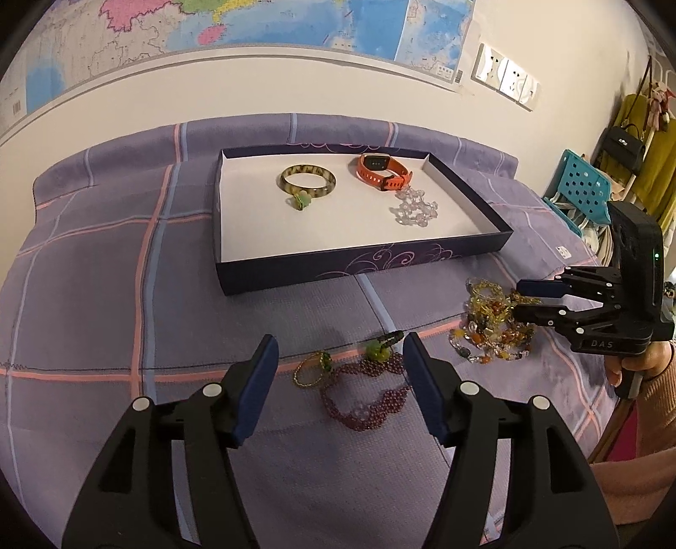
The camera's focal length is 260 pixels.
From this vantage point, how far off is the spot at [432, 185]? 34.0 centimeters
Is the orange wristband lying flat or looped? The orange wristband is looped into a ring.
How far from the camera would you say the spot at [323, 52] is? 27.2 centimeters
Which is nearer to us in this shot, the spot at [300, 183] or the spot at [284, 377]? the spot at [284, 377]
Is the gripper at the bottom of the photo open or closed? The gripper is open, with a gap between its two jaws.
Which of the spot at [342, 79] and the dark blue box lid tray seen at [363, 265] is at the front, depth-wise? the dark blue box lid tray seen at [363, 265]
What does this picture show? Two black grippers, one of them held by a hand, are over a purple checked cloth with beaded jewellery on it and a shallow dark-rimmed box holding a bracelet, an orange wristband and a clear beaded strand, with a map on the wall behind.
